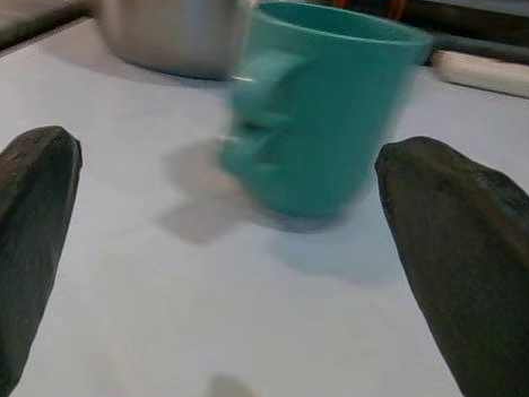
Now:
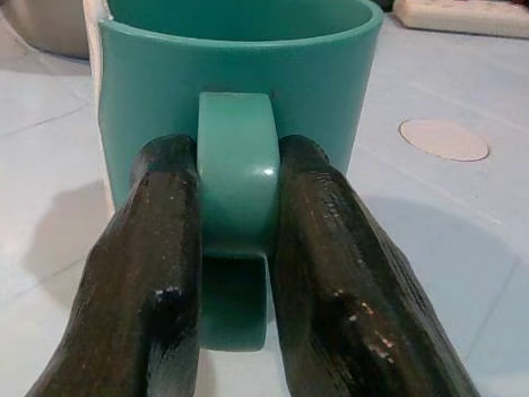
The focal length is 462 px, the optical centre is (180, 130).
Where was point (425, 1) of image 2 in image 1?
[468, 61]
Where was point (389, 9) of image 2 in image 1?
[433, 65]
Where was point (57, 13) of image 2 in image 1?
[144, 30]
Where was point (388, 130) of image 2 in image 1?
hidden
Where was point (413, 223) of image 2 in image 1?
hidden
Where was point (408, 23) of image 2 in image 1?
[450, 78]
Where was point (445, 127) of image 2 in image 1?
hidden
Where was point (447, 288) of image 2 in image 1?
hidden
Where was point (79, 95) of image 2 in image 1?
[157, 99]
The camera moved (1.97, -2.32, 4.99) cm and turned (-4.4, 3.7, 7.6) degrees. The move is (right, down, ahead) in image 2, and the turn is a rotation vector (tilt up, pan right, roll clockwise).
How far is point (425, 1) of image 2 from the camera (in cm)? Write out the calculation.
In image 1: (468, 61)
Lens distortion: small
With the camera's turn undone = (468, 61) rotated by (4.4, -3.7, -7.6) degrees = (419, -8)
Parallax in y = -8 − 1 = -9 px, too small to triangulate
Depth ≈ 45.0 cm
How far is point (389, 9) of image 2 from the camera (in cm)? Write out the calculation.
In image 1: (433, 65)
Lens distortion: small
With the camera's turn undone = (433, 65) rotated by (4.4, -3.7, -7.6) degrees = (386, 0)
Parallax in y = 0 − 9 = -9 px, too small to triangulate
Depth ≈ 49.2 cm
